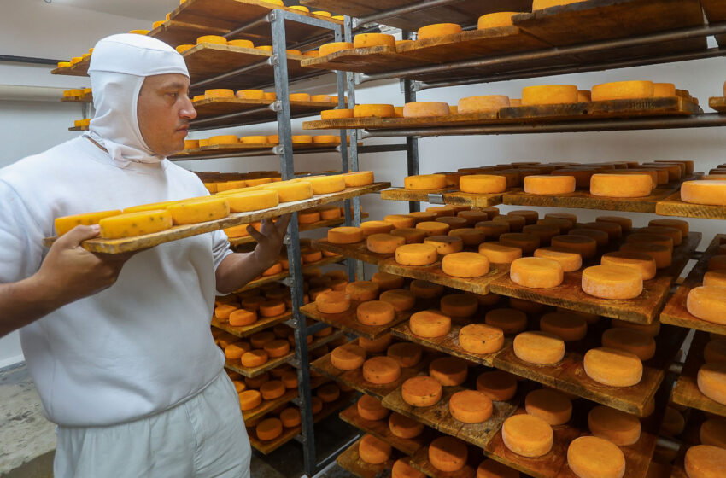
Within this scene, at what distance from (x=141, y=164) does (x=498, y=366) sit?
1391mm

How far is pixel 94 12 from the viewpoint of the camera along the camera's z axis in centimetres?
459

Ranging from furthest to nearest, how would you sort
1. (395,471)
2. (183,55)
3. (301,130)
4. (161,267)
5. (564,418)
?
(301,130)
(183,55)
(395,471)
(564,418)
(161,267)

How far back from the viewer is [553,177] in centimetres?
143

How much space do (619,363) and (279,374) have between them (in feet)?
7.74

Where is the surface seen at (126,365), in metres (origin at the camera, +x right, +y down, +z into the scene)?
(-0.70, 0.37, 1.24)

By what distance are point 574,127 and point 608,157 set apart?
88 centimetres

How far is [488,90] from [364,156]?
1196mm

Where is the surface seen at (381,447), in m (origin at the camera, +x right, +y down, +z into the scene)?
(0.09, 1.04, 2.11)

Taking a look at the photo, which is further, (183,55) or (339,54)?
(183,55)

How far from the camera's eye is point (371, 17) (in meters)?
2.08

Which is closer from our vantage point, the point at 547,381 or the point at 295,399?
the point at 547,381

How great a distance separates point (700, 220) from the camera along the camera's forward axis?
7.05 feet

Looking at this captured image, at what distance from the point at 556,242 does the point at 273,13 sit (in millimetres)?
2001

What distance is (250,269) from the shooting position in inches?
64.4

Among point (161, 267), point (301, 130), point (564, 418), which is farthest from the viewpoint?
point (301, 130)

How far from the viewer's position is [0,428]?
3.28m

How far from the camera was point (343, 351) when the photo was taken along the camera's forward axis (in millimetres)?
2129

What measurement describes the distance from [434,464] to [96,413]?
1.26m

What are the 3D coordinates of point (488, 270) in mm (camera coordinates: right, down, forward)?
(476, 118, 1593)

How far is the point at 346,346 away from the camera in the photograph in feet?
7.19

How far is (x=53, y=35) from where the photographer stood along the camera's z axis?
14.3 ft

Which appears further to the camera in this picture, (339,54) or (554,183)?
(339,54)
